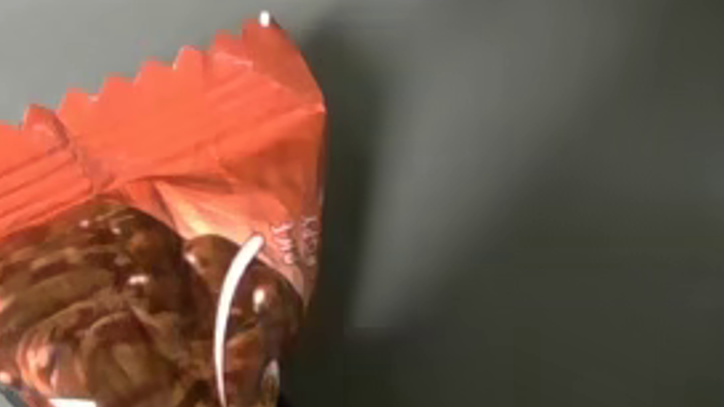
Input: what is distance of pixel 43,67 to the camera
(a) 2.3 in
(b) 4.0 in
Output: b
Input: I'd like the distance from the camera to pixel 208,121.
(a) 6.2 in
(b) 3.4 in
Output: b
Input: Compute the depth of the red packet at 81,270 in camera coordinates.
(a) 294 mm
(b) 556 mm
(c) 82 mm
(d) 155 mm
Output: c
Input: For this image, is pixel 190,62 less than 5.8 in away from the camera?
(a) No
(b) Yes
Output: b
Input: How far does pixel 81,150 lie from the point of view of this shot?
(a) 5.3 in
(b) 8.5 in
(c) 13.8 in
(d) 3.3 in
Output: d
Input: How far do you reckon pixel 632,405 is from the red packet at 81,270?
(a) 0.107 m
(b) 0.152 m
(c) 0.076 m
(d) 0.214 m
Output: c
